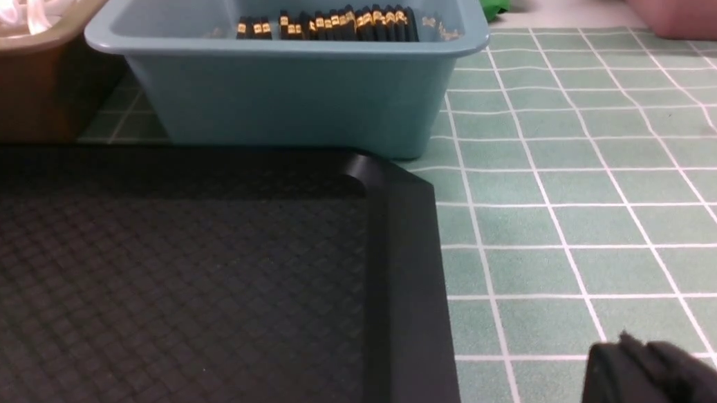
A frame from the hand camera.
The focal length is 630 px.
What's the distance from my viewpoint to point (218,184)?
(A) 15.7 in
(B) 30.0 in
(A)
Say the depth of point (539,13).
(A) 25.8 in
(B) 38.4 in
(C) 57.1 in
(D) 84.9 in
(A)
Judge whether point (488,2) lies more than 60 in away from the camera.
(A) Yes
(B) No
(B)
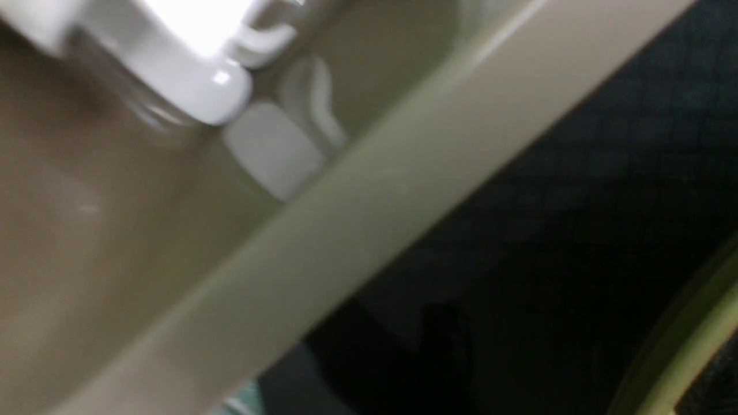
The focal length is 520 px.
What's the distance from my viewpoint to point (623,343)?
(A) 3.5 in
(B) 6.9 in
(C) 1.8 in
(B)
Say the depth of point (584,33).
(A) 4.9 in
(B) 2.4 in
(B)
Judge whether point (677,221) lies more than 15 in away from the camera.
(A) Yes
(B) No
(B)
